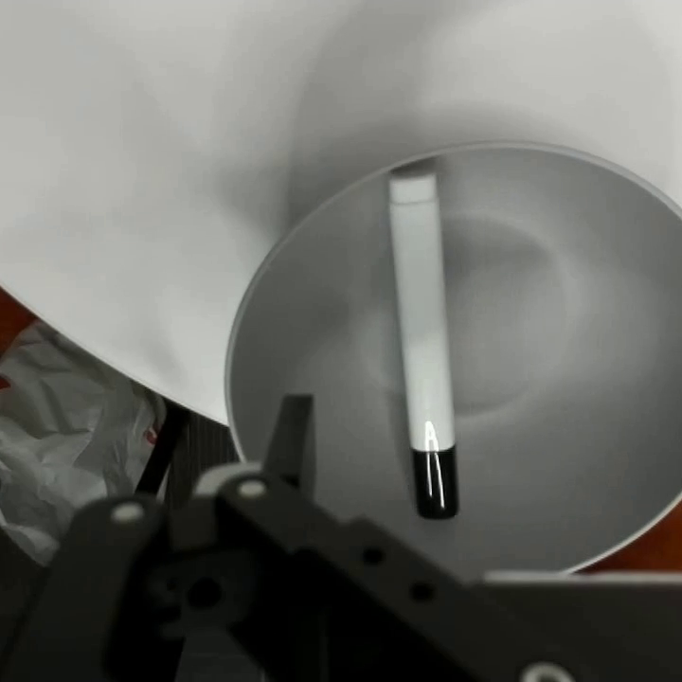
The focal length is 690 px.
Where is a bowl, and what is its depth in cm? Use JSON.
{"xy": [610, 304], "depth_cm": 27.3}
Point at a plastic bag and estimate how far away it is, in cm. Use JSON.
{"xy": [70, 435], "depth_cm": 92.0}
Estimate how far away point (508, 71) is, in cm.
25.1
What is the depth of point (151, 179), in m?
0.26
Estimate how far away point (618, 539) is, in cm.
25.6
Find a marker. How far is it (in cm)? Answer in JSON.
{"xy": [426, 322], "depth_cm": 25.5}
